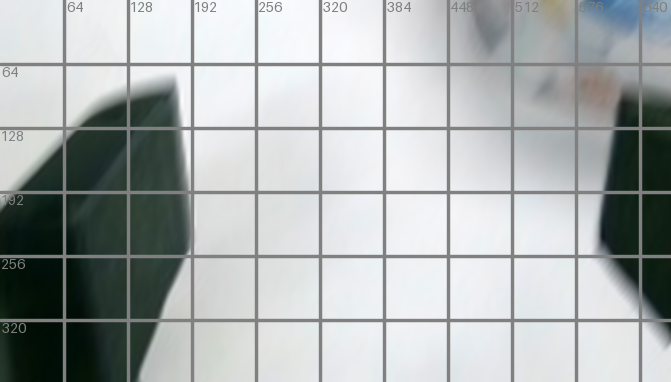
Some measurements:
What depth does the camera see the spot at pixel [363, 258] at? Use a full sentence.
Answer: From the look of it, the spot at pixel [363, 258] is 16.4 cm from the camera.
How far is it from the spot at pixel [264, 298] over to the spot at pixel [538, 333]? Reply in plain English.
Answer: Straight-line distance, the spot at pixel [264, 298] to the spot at pixel [538, 333]: 7.3 cm.
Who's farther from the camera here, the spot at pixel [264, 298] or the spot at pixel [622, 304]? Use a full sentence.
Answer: From the camera's viewpoint, the farther of the spot at pixel [264, 298] and the spot at pixel [622, 304] is the spot at pixel [622, 304].
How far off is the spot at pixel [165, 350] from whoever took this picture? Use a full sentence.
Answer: The distance from the camera to the spot at pixel [165, 350] is 13.4 cm.
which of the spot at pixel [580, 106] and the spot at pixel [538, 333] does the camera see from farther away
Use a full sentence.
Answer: Between the spot at pixel [580, 106] and the spot at pixel [538, 333], the object deeper in the scene is the spot at pixel [580, 106].
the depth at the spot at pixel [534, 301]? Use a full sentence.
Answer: In this image, the depth of the spot at pixel [534, 301] is roughly 18.4 cm.
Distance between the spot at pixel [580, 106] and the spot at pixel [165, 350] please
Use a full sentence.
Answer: The 3D distance between the spot at pixel [580, 106] and the spot at pixel [165, 350] comes to 15.2 cm.
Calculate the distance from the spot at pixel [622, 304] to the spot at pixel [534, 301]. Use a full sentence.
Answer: The spot at pixel [622, 304] and the spot at pixel [534, 301] sit about 3.3 cm from each other.
